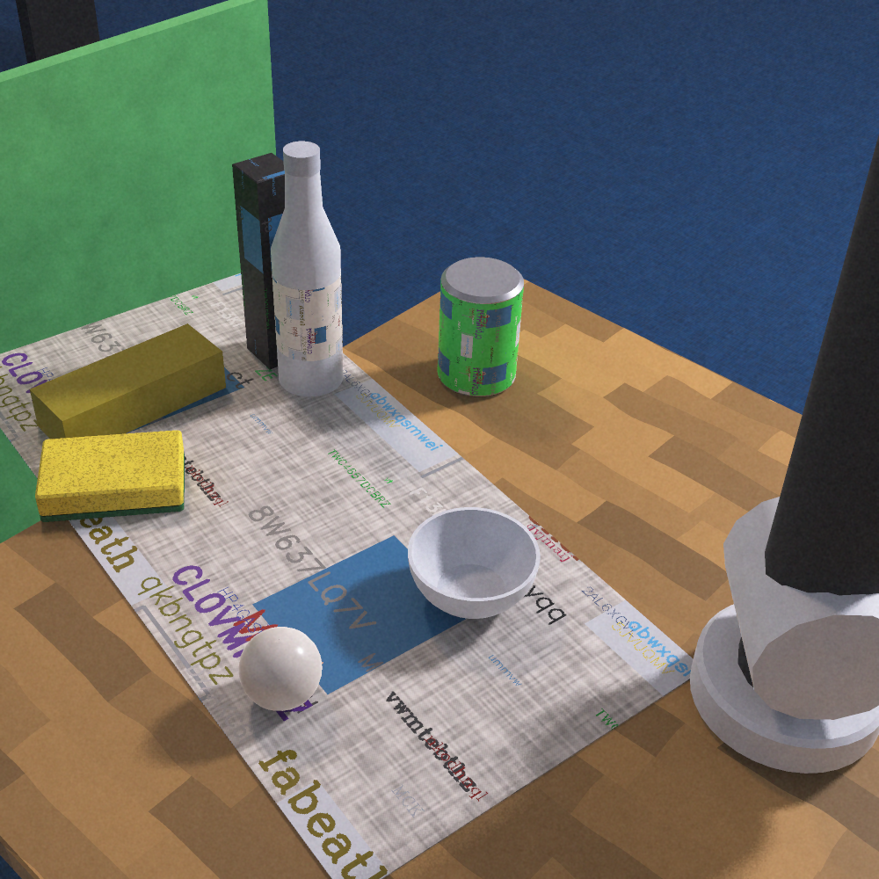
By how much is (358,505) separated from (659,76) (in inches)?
99.54

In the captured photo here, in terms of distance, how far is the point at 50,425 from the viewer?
1.043 m

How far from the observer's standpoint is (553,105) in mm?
3067

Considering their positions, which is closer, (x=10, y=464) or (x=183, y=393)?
(x=183, y=393)

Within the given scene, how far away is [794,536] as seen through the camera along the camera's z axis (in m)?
0.741

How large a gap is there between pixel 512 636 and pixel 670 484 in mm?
227

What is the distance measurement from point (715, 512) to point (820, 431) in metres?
0.331

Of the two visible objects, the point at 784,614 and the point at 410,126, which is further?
the point at 410,126

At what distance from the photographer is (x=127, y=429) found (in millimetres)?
1067

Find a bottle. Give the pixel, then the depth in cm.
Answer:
(307, 281), 103.9 cm

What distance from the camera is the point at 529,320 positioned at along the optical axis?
4.031 ft

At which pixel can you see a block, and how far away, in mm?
(130, 386), 1054 mm

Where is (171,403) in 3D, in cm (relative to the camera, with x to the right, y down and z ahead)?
(-23.9, -3.3, 108.7)

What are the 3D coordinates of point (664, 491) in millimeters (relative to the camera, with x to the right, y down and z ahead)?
(191, 44, 1035)

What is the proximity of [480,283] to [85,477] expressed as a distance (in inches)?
14.71

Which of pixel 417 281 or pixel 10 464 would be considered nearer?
pixel 10 464

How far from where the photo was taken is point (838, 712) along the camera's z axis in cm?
79.0

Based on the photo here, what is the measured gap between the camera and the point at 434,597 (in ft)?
2.891

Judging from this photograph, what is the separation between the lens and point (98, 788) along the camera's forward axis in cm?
79.2
